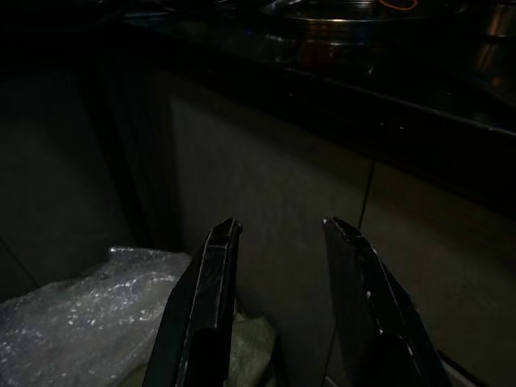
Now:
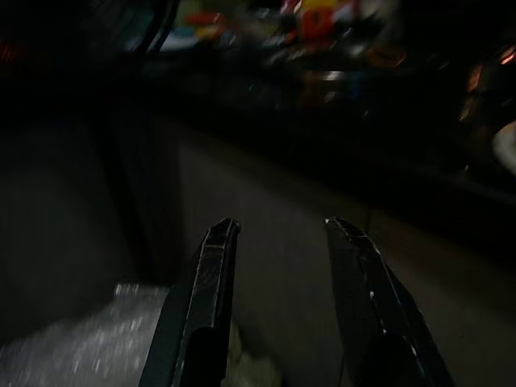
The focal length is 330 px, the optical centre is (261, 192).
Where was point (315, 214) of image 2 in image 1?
[316, 168]
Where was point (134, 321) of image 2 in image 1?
[129, 280]
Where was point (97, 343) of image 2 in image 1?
[92, 301]
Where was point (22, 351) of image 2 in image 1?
[17, 307]
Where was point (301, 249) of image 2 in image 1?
[300, 207]
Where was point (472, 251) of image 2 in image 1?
[481, 204]
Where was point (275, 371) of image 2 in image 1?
[270, 329]
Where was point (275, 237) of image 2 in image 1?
[272, 195]
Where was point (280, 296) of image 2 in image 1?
[277, 256]
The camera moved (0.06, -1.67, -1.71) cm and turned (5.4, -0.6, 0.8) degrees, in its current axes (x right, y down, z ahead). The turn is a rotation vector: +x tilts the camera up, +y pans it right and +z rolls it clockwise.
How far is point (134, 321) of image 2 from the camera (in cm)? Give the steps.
In image 1: (129, 280)
Lens distortion: small
With the camera's turn undone = (129, 280) rotated by (-5.4, 0.6, -0.8) degrees = (131, 316)
Disparity in y = 316 - 321 = -5 px, too small to triangulate
Estimated depth: about 56.1 cm
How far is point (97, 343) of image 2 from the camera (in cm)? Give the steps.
In image 1: (92, 301)
Lens distortion: small
With the camera's turn undone = (92, 301) rotated by (-5.4, 0.6, -0.8) degrees = (92, 338)
Disparity in x = 92 - 97 = -5 px, too small to triangulate
Estimated depth: about 53.9 cm
